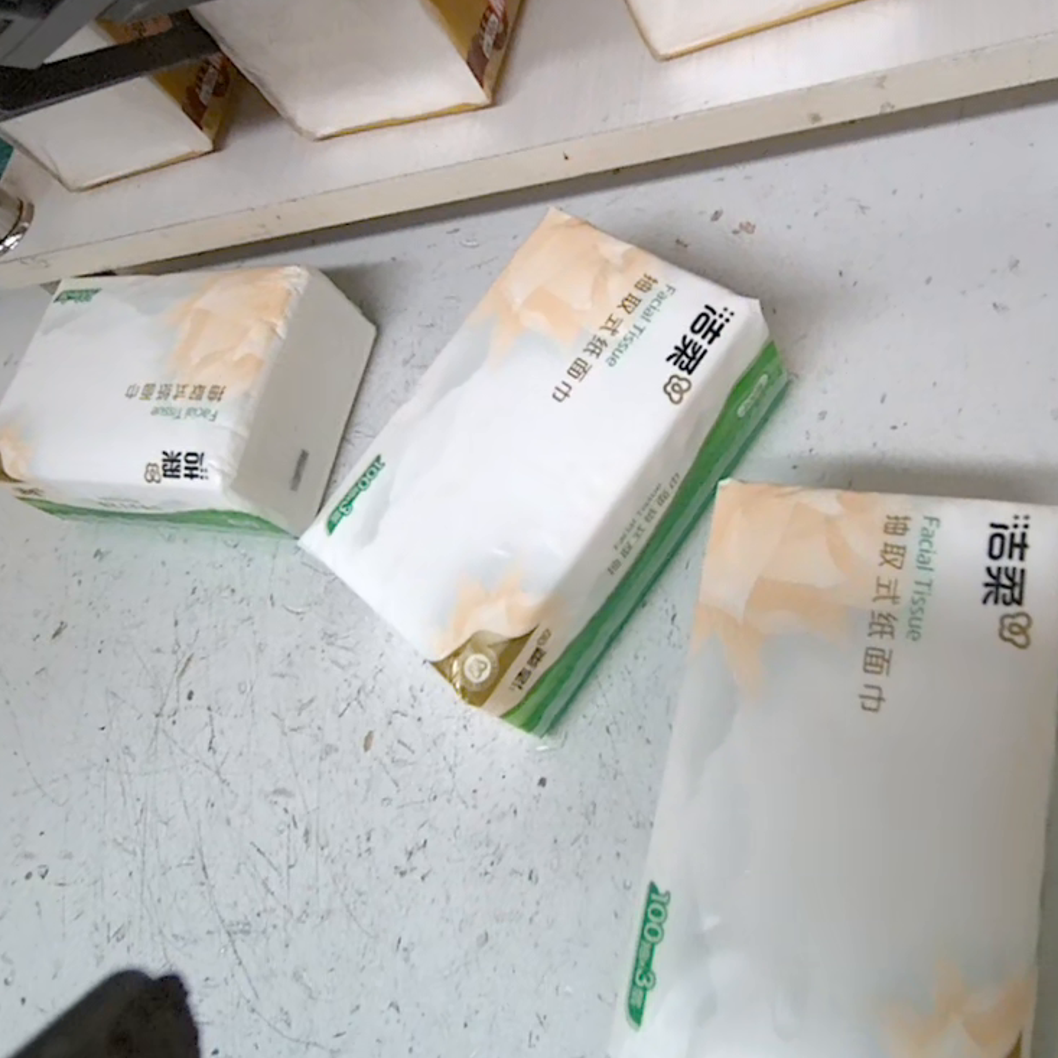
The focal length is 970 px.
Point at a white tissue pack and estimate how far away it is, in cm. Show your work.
Position in the image: (829, 996)
Edges: (653, 827), (1044, 856)
Size in the image = √((1044 - 653)² + (856 - 827)²) = 392 px
Physical size ≈ 8.5 cm
Distance = focal length × physical size / size in the image = 970 × 8.5 / 392 = 21.0 cm
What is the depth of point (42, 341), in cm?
39.8
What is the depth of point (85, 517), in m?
0.421
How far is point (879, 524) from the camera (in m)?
0.241
